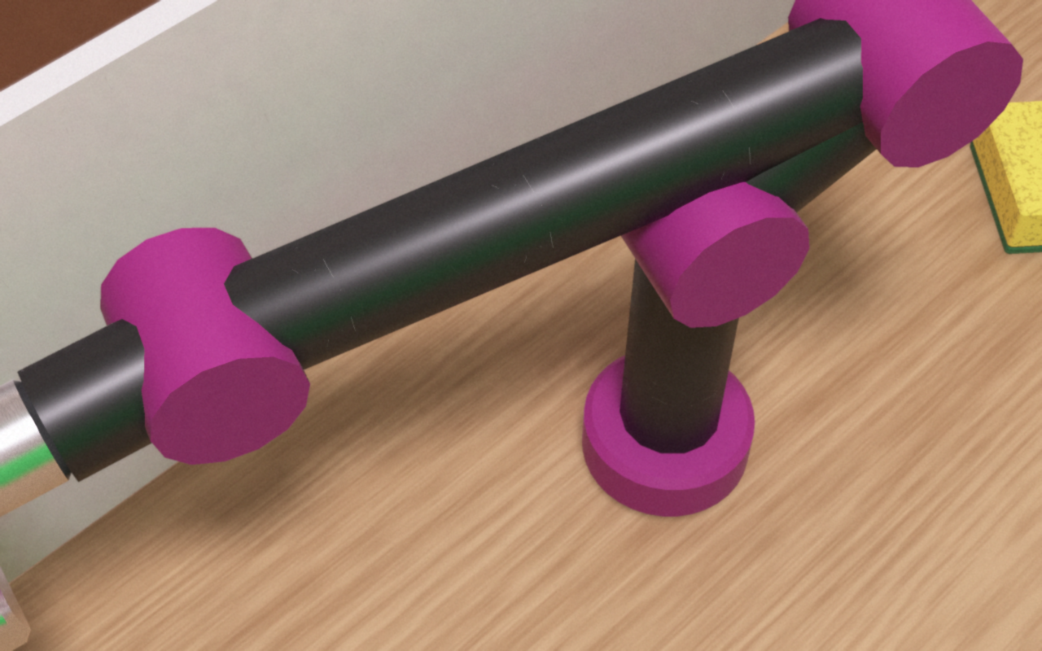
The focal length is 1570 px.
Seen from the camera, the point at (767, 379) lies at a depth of 863 millimetres.
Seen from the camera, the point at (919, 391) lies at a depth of 859 millimetres.
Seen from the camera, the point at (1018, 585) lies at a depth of 790 millimetres.
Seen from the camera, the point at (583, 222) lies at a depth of 634 millimetres.
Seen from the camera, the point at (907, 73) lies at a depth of 614 millimetres.
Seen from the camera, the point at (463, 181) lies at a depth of 637 millimetres.
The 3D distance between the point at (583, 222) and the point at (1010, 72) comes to 183 millimetres.
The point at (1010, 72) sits 635 millimetres from the camera.
